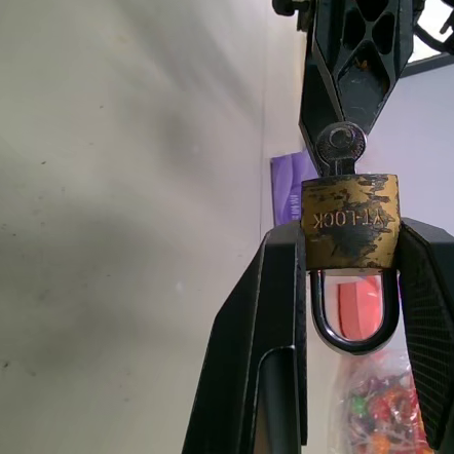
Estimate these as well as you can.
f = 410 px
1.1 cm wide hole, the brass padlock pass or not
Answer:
No.
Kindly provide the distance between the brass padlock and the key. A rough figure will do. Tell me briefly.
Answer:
Straight-line distance, the brass padlock to the key: 2 cm.
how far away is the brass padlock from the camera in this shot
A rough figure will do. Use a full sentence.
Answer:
The brass padlock appears at a camera distance of 9 cm.
